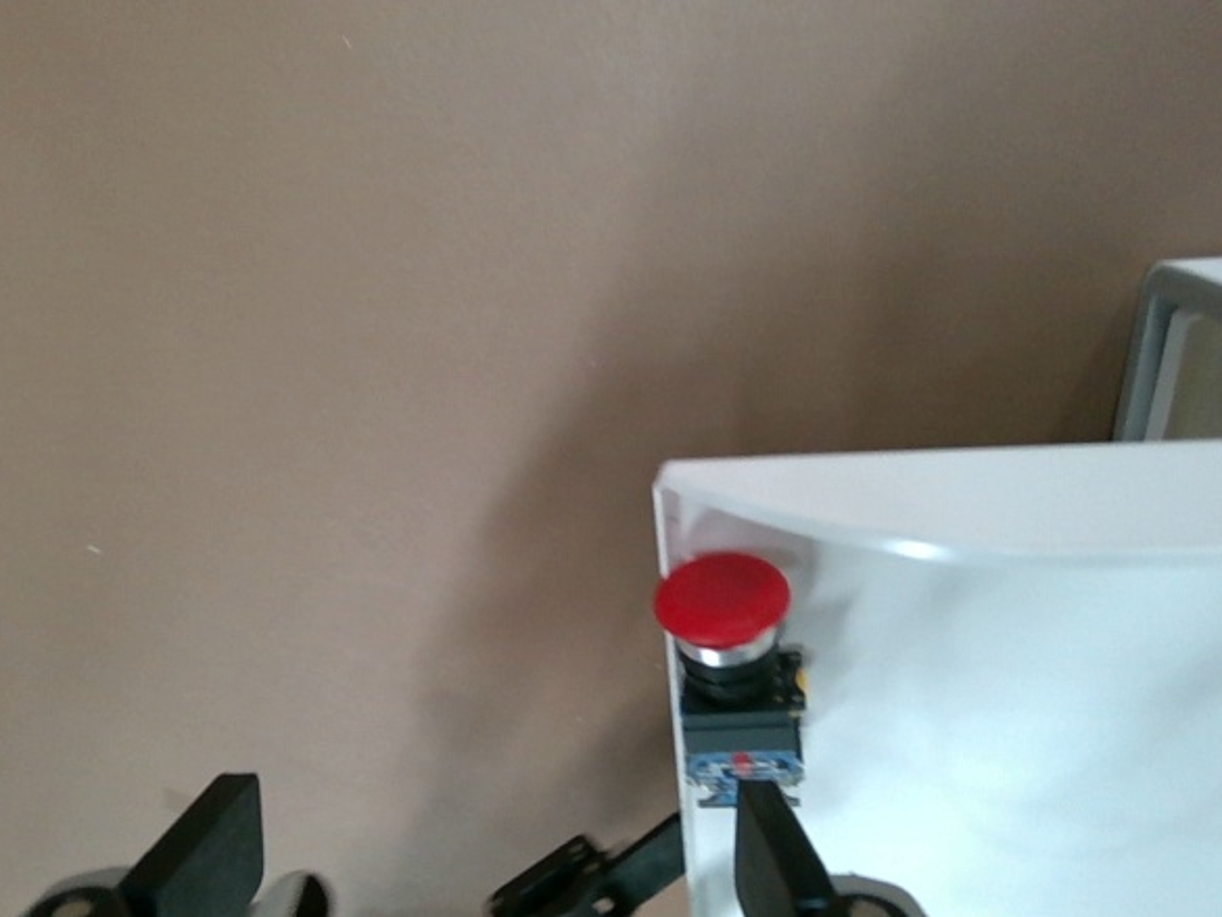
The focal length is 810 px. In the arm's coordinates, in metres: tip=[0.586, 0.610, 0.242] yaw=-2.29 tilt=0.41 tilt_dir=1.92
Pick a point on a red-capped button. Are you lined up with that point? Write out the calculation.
Red-capped button: at (717, 600)
Where the gripper would land: (634, 397)
Offset right in the picture ≈ 0.042 m
Offset up in the picture ≈ -0.011 m
Picture right, in the arm's axes = (cos(yaw), sin(yaw)) = (cos(-2.29), sin(-2.29)) = (-0.659, -0.752)
Picture up, in the arm's axes = (-sin(yaw), cos(yaw)) = (0.752, -0.659)
Move = offset right · picture right + offset up · picture up = 0.042 · (-0.659, -0.752) + (-0.011) · (0.752, -0.659) = (-0.036, -0.024) m
Target = tip + move = (0.586, 0.610) + (-0.036, -0.024) = (0.550, 0.586) m
Distance to move = √((-0.036)² + (-0.024)²) = 0.043 m
Lined up (within 0.02 m)? 0.043 ≥ 0.02, so no
